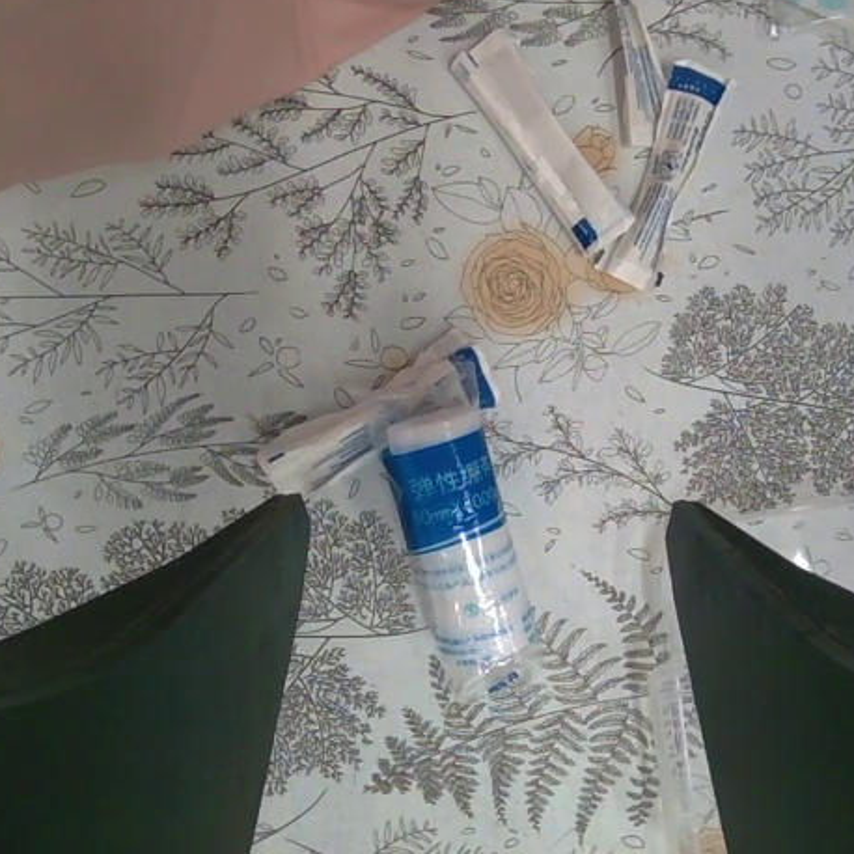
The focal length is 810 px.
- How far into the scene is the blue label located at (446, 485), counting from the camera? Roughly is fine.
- Roughly 25 centimetres from the viewpoint.
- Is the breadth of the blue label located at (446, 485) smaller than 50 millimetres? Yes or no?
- Yes
